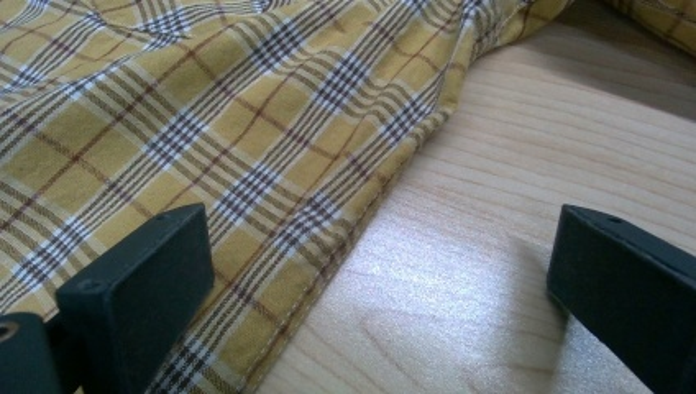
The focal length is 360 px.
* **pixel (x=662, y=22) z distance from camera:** 13.7 centimetres
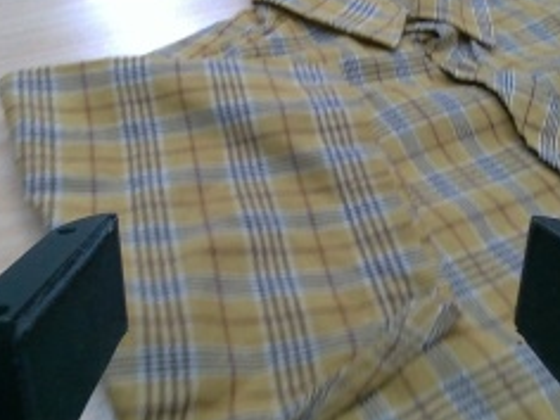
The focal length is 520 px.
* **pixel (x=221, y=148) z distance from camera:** 25.1 centimetres
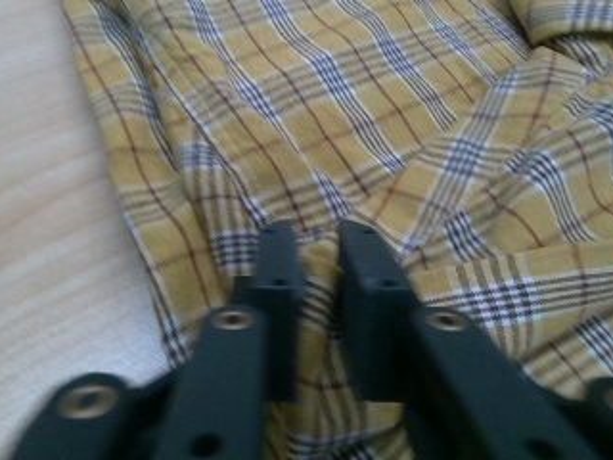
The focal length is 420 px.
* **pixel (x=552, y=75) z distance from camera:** 17.7 centimetres
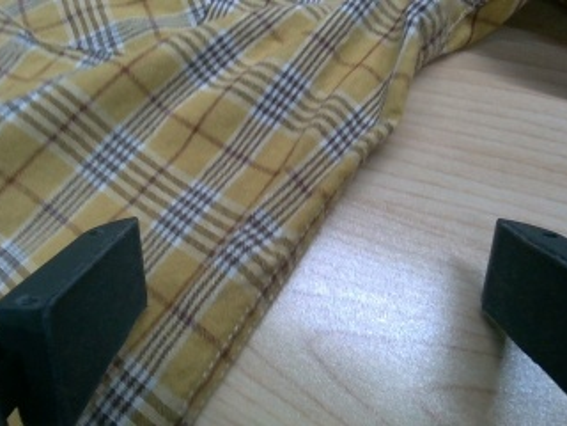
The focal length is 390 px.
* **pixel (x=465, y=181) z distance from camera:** 12.3 centimetres
